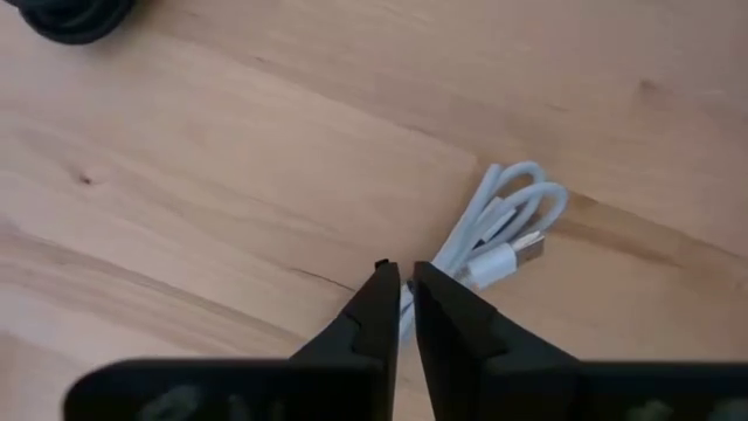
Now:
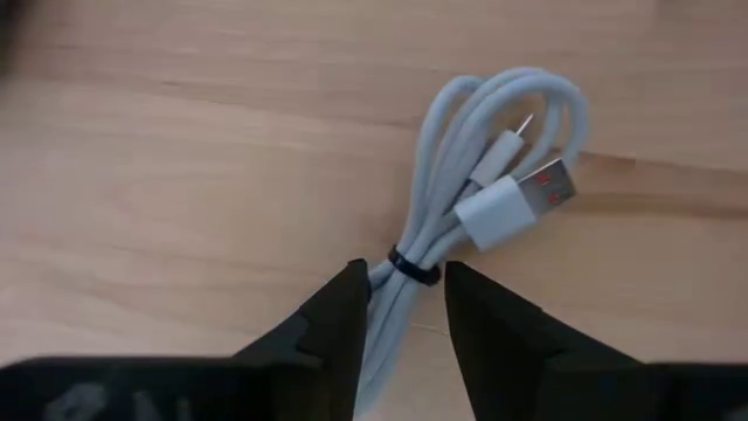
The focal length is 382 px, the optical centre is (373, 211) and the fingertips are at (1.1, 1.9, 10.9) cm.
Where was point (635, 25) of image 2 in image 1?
[619, 101]
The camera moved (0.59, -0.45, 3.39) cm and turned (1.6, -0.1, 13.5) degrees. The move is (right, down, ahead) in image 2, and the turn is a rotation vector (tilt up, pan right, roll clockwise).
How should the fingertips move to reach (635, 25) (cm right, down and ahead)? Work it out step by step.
In image 1: (619, 101)
Lens distortion: small
With the camera's turn undone = (619, 101) rotated by (-1.6, 0.1, -13.5) degrees = (587, 58)
Shift in x = 587 − 635 = -48 px
Pixels from centre = 587 − 373 = 214 px
Depth = (focal length × move right − pixels from centre × move ahead) / shift = (382 × 0.59 − 214 × 3.39) / (-48) = (225.38 − 725.46) / (-48) = -500.08 / (-48) = 10.4 cm
Right of the camera ≈ 7.2 cm
Down from the camera ≈ -5.2 cm
Offset = (right, down, depth) − fingertips = (7.2, -5.2, 10.4) − (1.1, 1.9, 10.9) = (6.1, -7.1, -0.5) cm
Between the fingers? no
